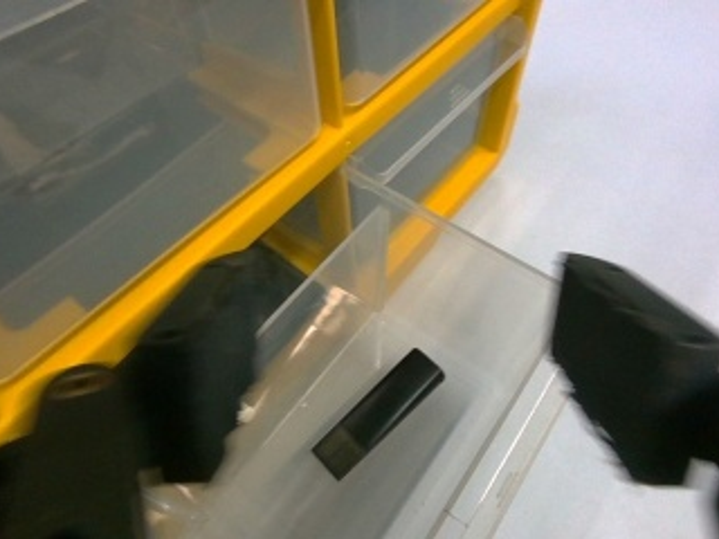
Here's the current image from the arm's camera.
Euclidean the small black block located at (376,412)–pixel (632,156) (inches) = 10
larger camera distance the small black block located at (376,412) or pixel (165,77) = small black block located at (376,412)
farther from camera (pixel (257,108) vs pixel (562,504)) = pixel (562,504)
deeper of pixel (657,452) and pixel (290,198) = pixel (290,198)
